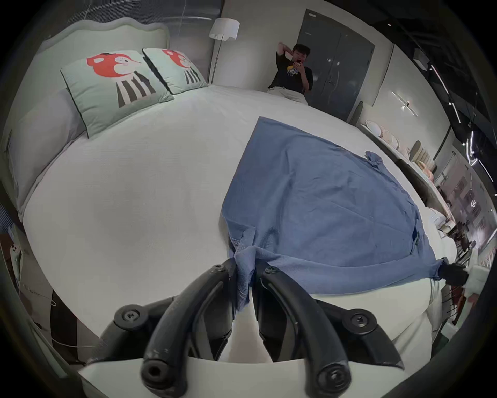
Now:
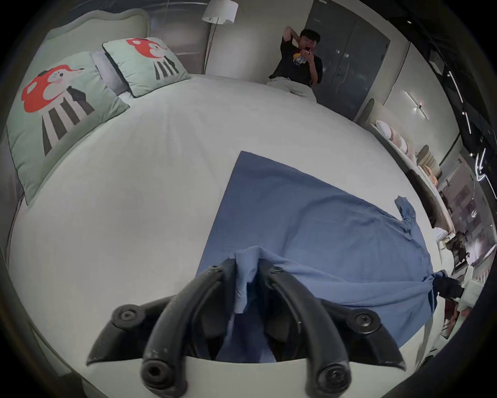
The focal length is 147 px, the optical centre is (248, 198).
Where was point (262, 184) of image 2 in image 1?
[275, 126]
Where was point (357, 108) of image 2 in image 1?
[348, 112]
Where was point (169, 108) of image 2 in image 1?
[208, 100]
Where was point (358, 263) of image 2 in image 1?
[332, 158]
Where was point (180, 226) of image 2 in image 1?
[241, 134]
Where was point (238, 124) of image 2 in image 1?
[256, 110]
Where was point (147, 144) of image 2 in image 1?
[206, 112]
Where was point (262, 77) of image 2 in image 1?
[262, 87]
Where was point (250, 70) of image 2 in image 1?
[250, 82]
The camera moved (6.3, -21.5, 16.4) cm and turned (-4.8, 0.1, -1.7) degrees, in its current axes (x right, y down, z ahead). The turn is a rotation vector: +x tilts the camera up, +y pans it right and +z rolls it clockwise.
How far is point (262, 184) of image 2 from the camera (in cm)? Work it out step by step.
Same point in image 1: (275, 126)
Lens distortion: too large to triangulate
Estimated depth ≈ 20.2 cm
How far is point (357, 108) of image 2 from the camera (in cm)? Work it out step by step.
Same point in image 1: (348, 112)
Lens distortion: too large to triangulate
Estimated depth ≈ 192.1 cm
